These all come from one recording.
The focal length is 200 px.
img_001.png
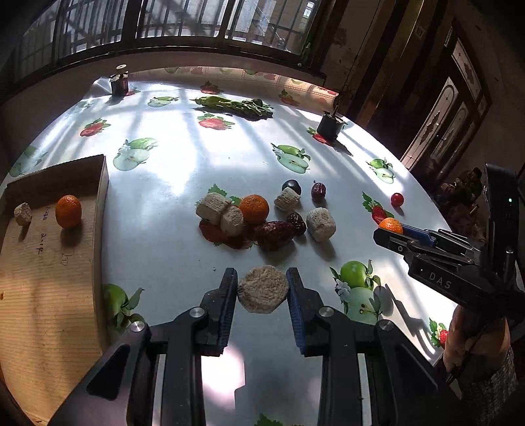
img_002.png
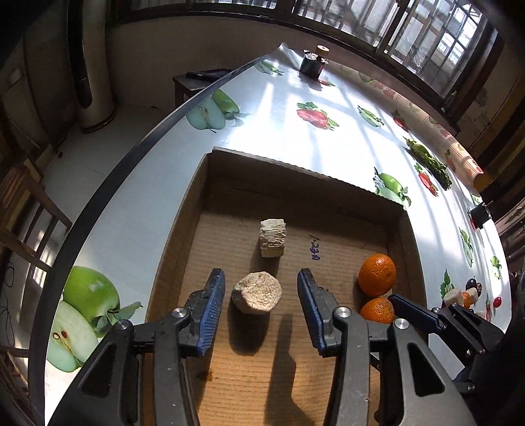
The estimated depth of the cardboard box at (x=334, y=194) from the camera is seventeen centimetres.
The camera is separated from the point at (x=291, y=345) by twelve centimetres.
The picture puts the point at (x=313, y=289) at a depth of ten centimetres.
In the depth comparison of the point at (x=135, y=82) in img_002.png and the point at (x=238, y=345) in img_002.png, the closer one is the point at (x=238, y=345) in img_002.png.
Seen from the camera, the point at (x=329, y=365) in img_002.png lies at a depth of twelve centimetres.
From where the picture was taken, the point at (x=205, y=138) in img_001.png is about thirty-two centimetres away.
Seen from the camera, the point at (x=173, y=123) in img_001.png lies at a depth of thirty-three centimetres.
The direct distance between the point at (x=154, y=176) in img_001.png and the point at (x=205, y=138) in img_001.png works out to twelve centimetres.
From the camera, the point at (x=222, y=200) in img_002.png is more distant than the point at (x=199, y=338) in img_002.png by ten centimetres.
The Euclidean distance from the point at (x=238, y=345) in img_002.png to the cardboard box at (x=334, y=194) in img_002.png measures fourteen centimetres.
